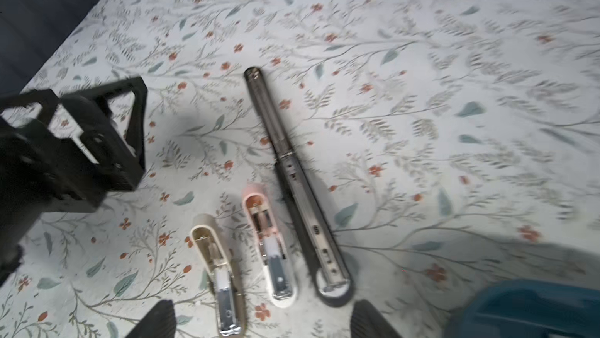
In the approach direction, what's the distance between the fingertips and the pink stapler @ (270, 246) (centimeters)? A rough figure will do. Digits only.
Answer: 13
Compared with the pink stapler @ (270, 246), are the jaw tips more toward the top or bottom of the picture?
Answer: bottom
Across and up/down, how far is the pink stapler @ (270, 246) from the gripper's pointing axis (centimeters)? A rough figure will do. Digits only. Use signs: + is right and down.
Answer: [1, 9]
